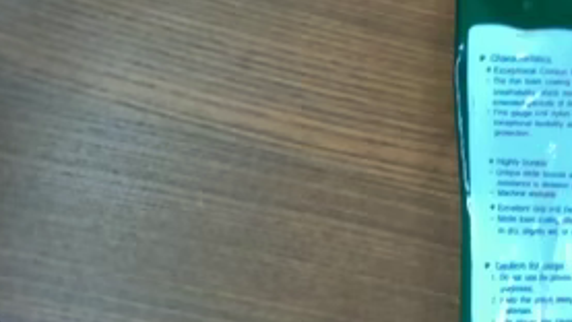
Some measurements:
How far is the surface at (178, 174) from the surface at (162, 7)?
6.0 cm
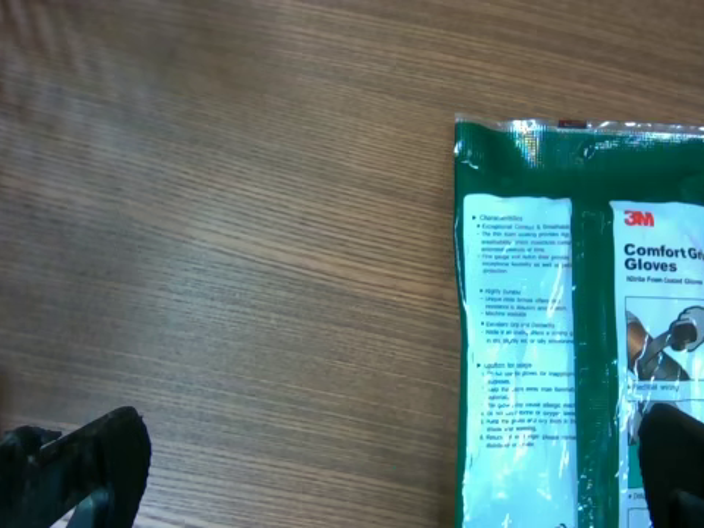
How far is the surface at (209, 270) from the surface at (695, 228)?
24.1 cm
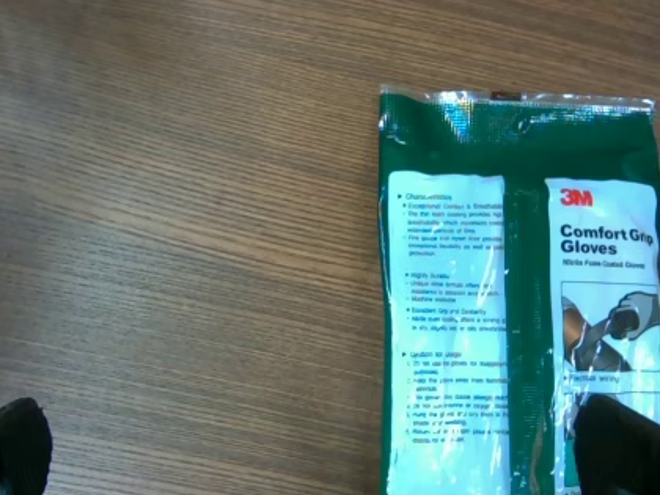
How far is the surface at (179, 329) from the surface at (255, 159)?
8.5 cm
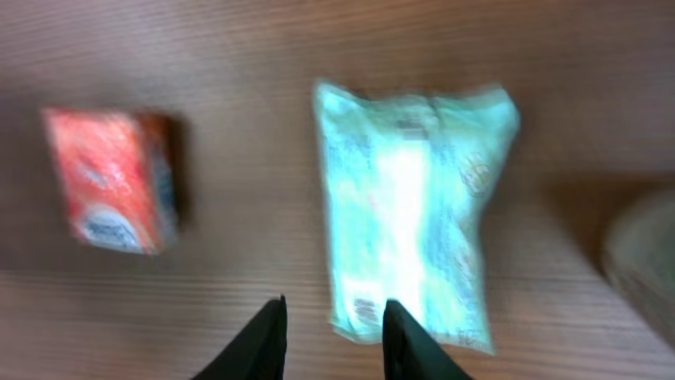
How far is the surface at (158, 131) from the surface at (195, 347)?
14.9 cm
